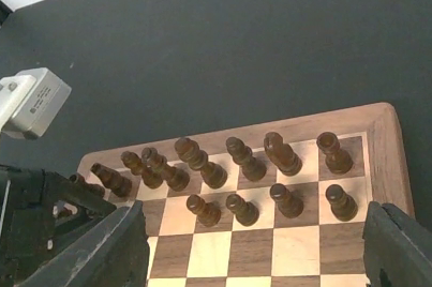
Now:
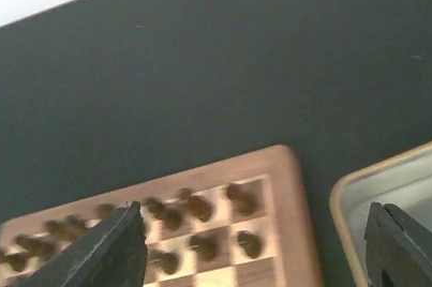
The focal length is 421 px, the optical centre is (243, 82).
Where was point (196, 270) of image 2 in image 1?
[276, 224]
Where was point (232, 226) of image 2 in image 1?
[320, 183]
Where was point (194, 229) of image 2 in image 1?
[277, 181]
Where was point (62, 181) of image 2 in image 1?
[143, 124]
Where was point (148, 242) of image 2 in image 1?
[223, 191]
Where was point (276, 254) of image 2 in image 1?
hidden
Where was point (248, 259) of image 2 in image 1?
[336, 220]
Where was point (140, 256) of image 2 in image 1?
on the gripper
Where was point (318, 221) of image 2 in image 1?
[422, 192]
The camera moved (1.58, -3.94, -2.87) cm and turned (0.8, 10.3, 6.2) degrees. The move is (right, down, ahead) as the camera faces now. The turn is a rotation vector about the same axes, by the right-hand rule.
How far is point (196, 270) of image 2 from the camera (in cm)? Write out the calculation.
Same point in image 1: (276, 224)
Lens distortion: small
Without the rotation = (276, 224) rotated by (-0.8, -10.3, -6.2) degrees = (216, 230)
Parallax in y = 230 - 270 = -40 px
Pixels from centre = 230 - 82 = 148 px
Depth = (focal length * move down - pixels from centre * move ahead) / parallax = (421 * (-3.94) - 148 * (-2.87)) / (-40) = (-1658.74 - (-424.76)) / (-40) = -1233.98 / (-40) = 30.8 cm
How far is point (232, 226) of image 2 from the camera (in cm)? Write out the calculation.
Same point in image 1: (320, 183)
Lens distortion: small
Without the rotation = (320, 183) rotated by (-0.8, -10.3, -6.2) degrees = (254, 183)
Parallax in y = 183 - 226 = -43 px
Pixels from centre = 183 - 82 = 101 px
Depth = (focal length * move down - pixels from centre * move ahead) / parallax = (421 * (-3.94) - 101 * (-2.87)) / (-43) = (-1658.74 - (-289.87)) / (-43) = -1368.87 / (-43) = 31.8 cm
